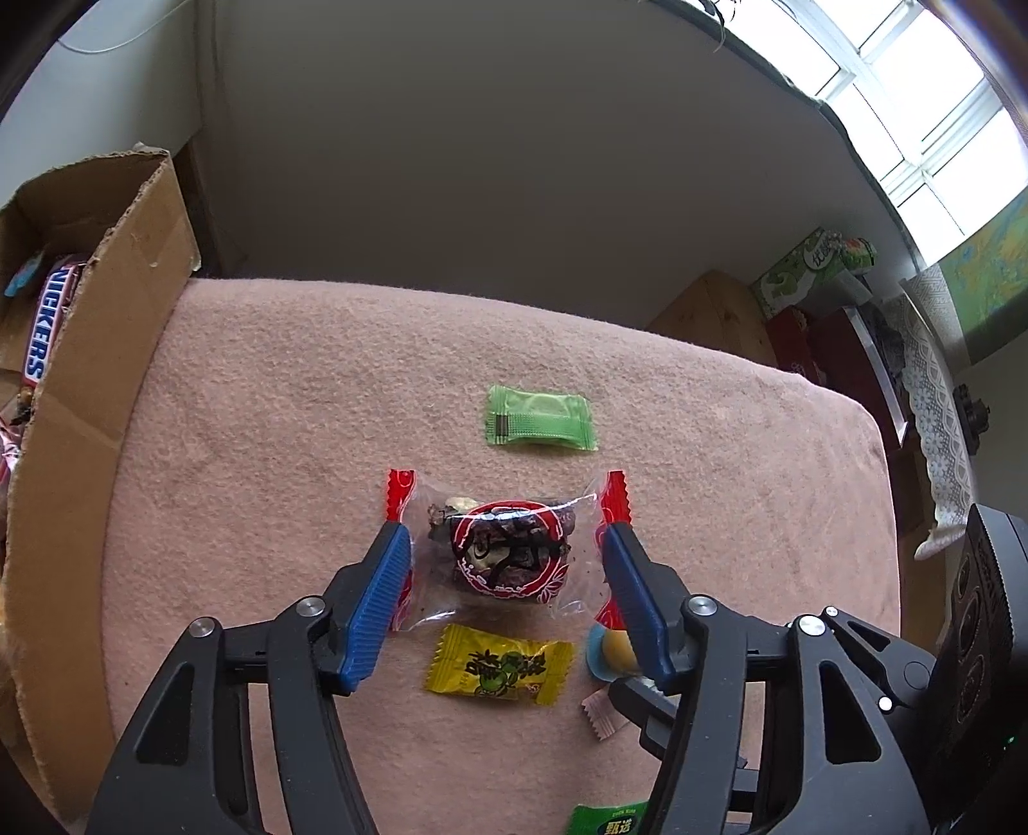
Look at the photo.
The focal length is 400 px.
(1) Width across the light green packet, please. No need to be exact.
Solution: 0.02 m
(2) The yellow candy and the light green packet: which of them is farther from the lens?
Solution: the light green packet
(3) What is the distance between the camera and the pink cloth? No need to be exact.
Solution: 0.13 m
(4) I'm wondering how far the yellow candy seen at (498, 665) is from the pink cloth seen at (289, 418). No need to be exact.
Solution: 0.11 m
